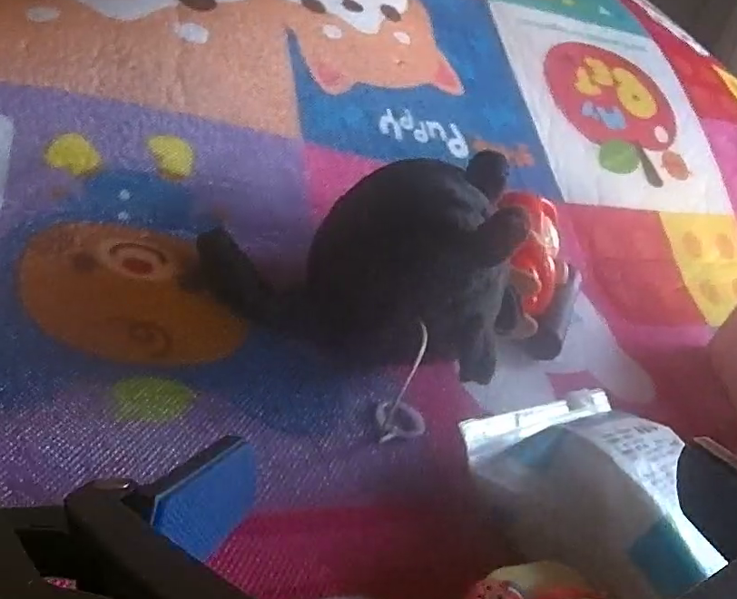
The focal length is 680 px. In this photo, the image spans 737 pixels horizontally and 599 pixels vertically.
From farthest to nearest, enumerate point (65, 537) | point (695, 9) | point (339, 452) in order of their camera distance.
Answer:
point (695, 9) → point (339, 452) → point (65, 537)

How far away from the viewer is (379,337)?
0.22m

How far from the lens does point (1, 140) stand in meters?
0.24

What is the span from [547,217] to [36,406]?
0.835ft

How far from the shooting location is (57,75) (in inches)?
10.73

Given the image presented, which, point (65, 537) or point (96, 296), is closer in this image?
point (65, 537)

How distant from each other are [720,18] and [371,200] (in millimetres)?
1187

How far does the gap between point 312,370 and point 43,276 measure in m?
0.10

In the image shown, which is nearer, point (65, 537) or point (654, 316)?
point (65, 537)

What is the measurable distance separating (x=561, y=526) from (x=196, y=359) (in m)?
0.12

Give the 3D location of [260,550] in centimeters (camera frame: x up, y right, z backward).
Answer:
(-6.4, -2.9, -16.5)

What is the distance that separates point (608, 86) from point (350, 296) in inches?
16.05

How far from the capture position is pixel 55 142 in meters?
0.25

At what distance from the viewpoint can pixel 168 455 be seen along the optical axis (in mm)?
177

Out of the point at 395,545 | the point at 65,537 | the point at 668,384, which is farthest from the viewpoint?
the point at 668,384

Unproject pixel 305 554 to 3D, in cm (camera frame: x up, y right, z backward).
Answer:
(-6.7, -1.8, -17.0)

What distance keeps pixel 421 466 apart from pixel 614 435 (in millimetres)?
64

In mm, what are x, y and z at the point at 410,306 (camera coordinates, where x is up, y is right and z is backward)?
(-2, 13, -218)

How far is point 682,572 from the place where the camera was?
5.91 inches

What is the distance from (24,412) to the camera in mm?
166

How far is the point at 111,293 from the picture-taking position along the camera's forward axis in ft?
0.72

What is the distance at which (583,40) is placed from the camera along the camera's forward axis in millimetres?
547

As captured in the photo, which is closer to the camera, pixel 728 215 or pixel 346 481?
pixel 346 481
